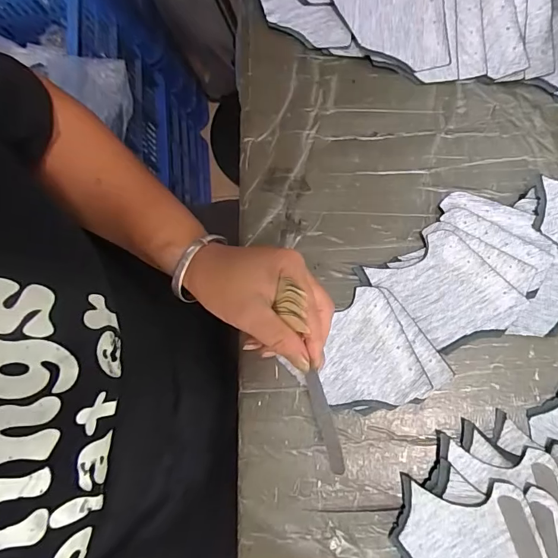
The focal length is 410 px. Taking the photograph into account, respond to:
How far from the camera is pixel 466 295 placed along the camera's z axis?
33.5 centimetres

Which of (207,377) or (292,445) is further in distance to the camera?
(207,377)

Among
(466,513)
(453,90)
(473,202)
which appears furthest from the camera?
(453,90)

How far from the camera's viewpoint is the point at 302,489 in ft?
1.113

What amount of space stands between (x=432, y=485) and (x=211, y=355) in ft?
0.778

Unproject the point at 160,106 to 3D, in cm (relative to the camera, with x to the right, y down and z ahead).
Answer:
(-24.4, -37.7, 97.4)

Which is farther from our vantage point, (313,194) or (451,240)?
(313,194)

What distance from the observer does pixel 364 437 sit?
33.8 cm

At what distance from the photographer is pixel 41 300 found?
0.883ft

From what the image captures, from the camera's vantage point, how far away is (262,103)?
41.4 cm

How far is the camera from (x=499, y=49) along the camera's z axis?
0.369 metres

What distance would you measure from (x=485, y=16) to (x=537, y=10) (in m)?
0.050

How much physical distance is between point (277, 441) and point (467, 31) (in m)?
0.421

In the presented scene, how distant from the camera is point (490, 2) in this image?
0.368 meters

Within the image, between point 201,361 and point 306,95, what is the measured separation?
0.915 feet

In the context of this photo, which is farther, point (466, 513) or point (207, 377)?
point (207, 377)

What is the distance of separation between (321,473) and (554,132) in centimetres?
38.3

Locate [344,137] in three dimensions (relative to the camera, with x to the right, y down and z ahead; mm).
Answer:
(68, -137, 394)

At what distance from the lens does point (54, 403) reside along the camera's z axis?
0.263 metres

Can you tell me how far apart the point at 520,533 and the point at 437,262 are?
0.224 m

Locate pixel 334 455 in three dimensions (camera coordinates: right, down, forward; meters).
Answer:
(0.041, 0.123, 0.283)

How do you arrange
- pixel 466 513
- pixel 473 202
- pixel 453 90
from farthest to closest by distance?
pixel 453 90, pixel 473 202, pixel 466 513

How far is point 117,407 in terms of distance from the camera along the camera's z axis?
30.7 centimetres
